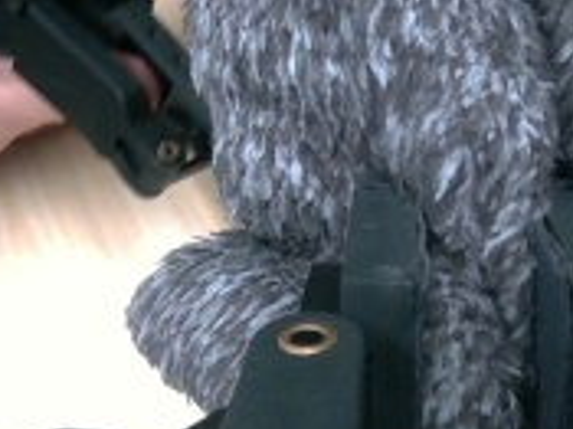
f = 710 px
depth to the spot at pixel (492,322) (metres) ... 0.090
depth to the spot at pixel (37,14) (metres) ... 0.186
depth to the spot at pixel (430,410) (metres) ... 0.088
